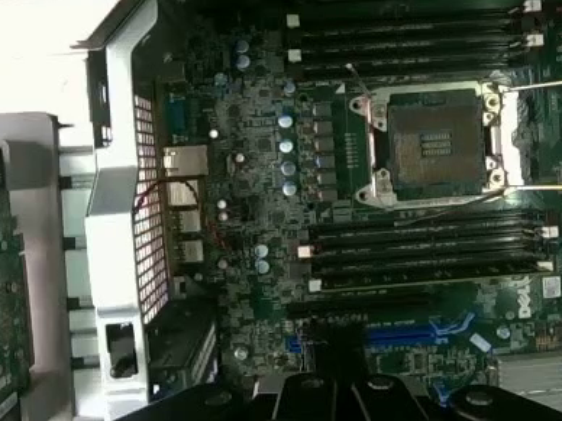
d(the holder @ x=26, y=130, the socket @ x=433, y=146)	26 cm
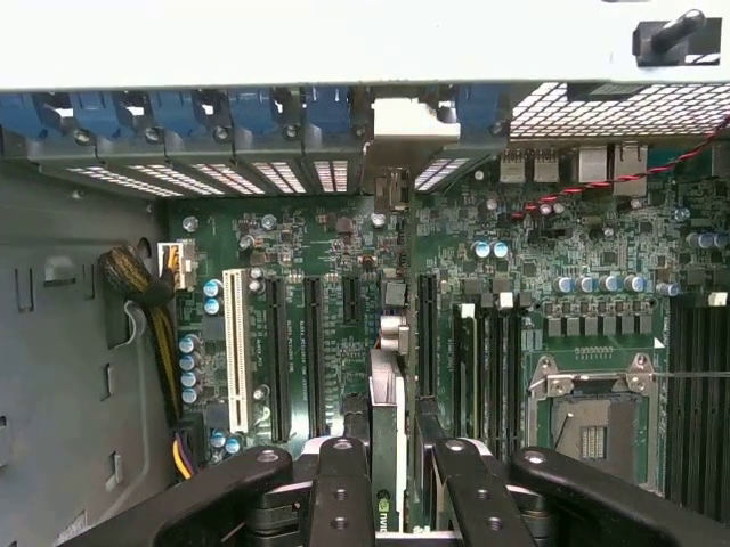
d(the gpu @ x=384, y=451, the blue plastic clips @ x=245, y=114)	10 cm
